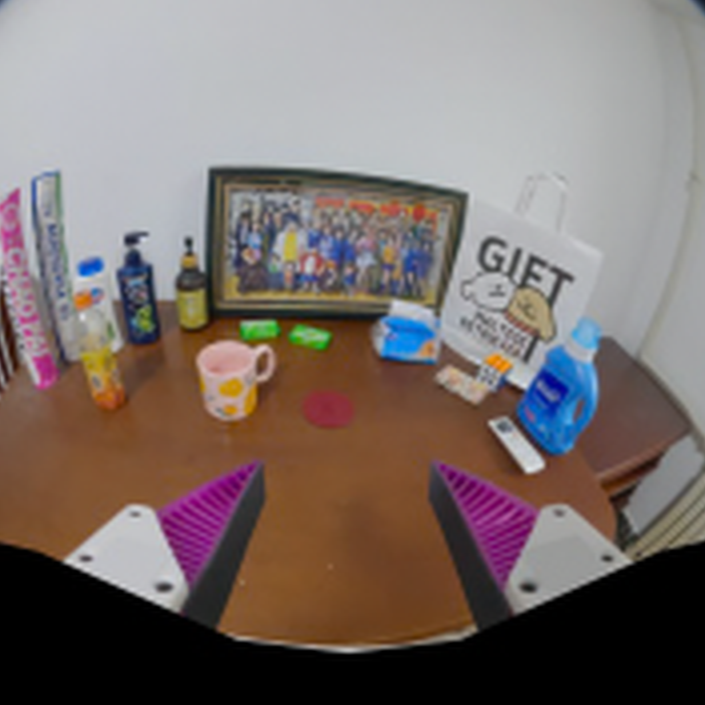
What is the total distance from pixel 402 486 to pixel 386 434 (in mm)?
107

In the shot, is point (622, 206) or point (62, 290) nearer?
point (62, 290)

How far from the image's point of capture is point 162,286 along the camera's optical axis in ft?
2.697

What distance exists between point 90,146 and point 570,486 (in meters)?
1.288

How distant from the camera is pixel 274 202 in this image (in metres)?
0.723

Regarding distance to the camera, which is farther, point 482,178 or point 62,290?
point 482,178

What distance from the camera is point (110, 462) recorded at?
418 millimetres

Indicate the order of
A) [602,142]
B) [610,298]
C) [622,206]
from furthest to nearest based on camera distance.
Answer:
[610,298]
[622,206]
[602,142]

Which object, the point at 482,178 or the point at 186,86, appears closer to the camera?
the point at 186,86

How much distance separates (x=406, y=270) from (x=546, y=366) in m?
0.433

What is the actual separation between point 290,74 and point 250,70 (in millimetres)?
95

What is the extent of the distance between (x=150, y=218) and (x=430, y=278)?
29.11 inches

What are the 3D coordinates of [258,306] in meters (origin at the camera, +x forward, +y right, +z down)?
(0.810, -0.225, -0.109)

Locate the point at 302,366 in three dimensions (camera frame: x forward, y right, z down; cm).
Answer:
(69.7, -10.0, 2.9)

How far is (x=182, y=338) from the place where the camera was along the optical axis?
2.345ft

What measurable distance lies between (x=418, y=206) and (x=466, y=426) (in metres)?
0.530

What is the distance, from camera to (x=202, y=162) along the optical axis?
0.673 meters

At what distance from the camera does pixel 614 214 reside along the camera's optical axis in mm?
944

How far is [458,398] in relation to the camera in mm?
674

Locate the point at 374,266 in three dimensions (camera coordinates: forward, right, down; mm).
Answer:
(836, 54, -209)

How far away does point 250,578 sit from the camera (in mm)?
335

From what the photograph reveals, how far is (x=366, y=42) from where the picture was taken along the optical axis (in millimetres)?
569

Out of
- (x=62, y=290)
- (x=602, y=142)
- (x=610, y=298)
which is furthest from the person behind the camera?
(x=610, y=298)
